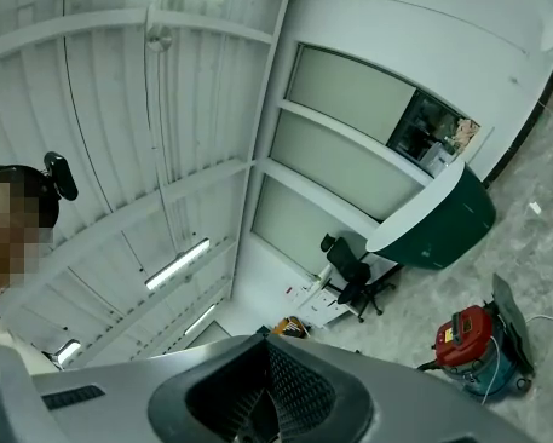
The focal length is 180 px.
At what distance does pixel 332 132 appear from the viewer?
2.18 metres

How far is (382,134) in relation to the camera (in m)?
1.90

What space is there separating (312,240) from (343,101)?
213.1 centimetres

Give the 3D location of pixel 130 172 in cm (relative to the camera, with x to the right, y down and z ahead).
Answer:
(-139.6, -52.0, 146.0)

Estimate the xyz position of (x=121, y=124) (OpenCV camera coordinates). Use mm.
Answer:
(-1259, -866, 1164)

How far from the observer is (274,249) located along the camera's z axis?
3.81m

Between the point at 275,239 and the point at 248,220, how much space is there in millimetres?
663

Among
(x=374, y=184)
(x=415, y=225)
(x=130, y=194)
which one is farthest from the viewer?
(x=374, y=184)

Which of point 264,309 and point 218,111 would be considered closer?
point 218,111

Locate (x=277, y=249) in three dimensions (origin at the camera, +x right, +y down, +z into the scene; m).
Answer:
(0.029, 0.599, 3.825)

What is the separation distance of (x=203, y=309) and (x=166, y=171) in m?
4.31

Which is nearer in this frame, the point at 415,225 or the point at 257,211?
the point at 415,225

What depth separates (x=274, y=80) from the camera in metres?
2.12

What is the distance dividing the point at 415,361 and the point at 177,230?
305.3 cm

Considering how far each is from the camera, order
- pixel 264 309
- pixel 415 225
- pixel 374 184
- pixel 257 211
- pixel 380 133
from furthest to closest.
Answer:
pixel 264 309 → pixel 257 211 → pixel 374 184 → pixel 380 133 → pixel 415 225

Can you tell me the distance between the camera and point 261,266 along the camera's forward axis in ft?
13.74

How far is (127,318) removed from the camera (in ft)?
7.23

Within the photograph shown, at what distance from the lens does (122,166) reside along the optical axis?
53.84 inches

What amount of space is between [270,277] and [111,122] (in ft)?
13.03

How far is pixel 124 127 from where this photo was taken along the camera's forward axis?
1201 mm

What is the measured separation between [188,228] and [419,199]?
3.03 metres

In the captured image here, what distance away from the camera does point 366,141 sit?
192.1cm

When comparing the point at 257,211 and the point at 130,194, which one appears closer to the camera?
the point at 130,194
